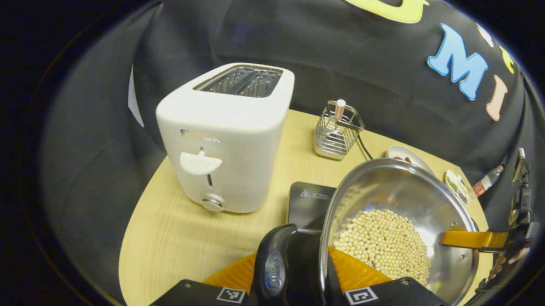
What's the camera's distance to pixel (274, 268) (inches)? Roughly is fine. 3 in
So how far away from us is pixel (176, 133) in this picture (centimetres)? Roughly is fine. 13 cm
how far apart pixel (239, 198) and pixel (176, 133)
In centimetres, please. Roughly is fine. 11 cm
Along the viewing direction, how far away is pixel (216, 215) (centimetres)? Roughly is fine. 22 cm
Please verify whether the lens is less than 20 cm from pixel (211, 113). yes
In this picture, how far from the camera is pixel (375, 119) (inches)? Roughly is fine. 20 in
